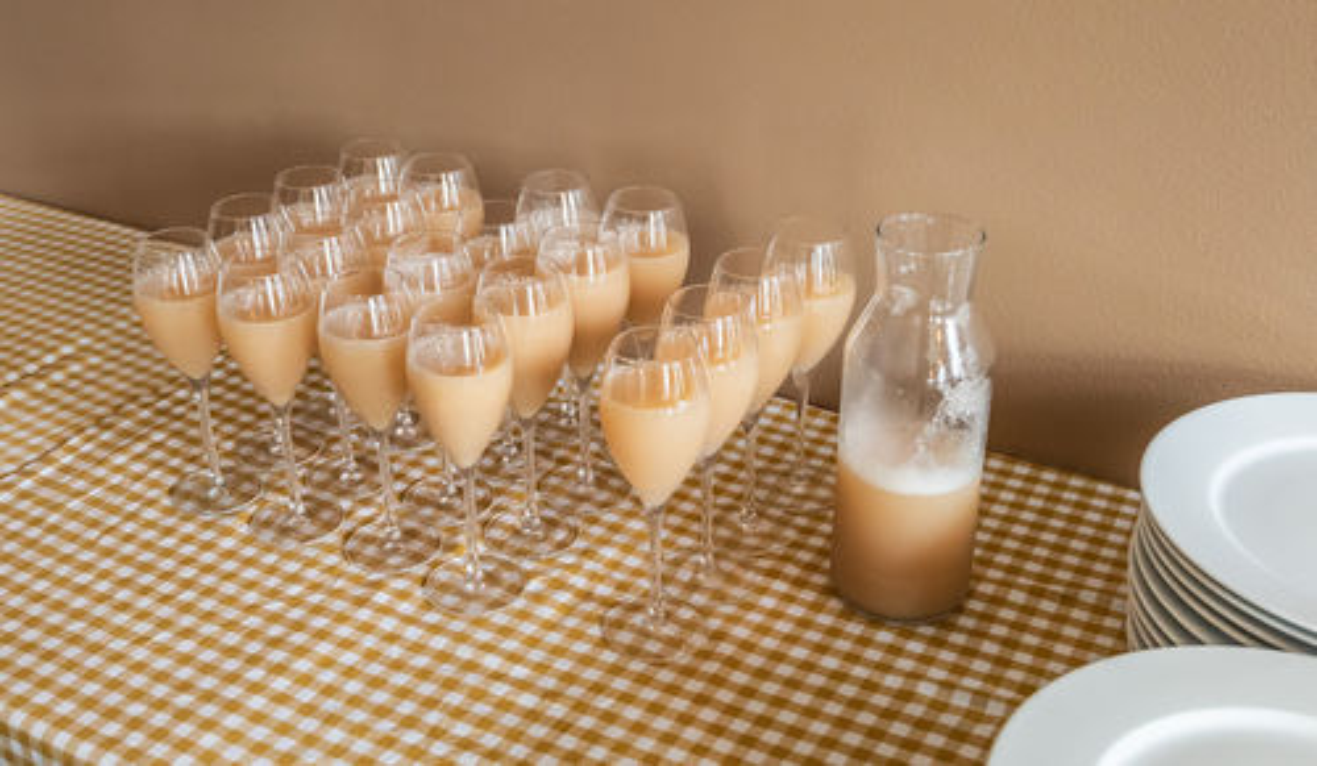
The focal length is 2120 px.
- What's the range from the camera to the carafe lip? Round it. Spell it out.
- One hundred forty centimetres.
- What's the distance to the glass carafe from the camera position? Round it. Spell it out.
- One hundred thirty-four centimetres.
- Could you work out the distance between the carafe lip at column 925, row 222 and the glass stem at column 472, row 530? Round it. Spell it out.
- Thirty-six centimetres.
- How far is the creamy beverage at column 904, row 540 away from the glass carafe at column 912, row 425? Round it. Spell it out.
- Seven centimetres.
- depth of the stemmed glass at column 633, row 435
Round it. Spell it out.
- One hundred twenty-nine centimetres.
- What depth does the camera see the spot at pixel column 122, row 614 at? Round it. Spell it out.
- One hundred thirty-eight centimetres.
- Verify: the spot at pixel column 994, row 98 has smaller depth from the camera than the spot at pixel column 578, row 153. Answer yes or no.
- Yes.
